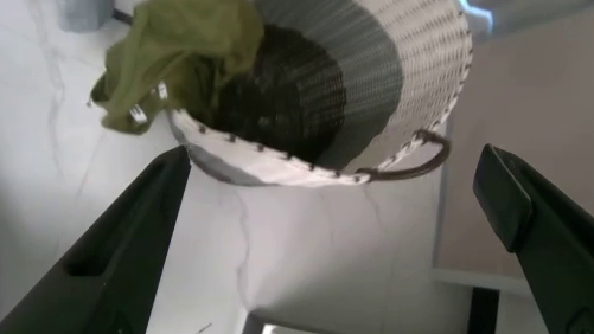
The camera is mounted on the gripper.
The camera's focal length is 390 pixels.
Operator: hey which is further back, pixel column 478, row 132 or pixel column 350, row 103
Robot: pixel column 478, row 132
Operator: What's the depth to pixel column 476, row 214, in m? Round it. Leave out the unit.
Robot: 1.09
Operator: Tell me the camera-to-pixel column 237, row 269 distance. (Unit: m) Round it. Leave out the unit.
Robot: 0.85
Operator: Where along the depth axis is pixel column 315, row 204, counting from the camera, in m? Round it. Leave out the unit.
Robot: 0.97
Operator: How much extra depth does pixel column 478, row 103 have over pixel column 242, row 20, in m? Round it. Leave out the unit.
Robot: 0.81
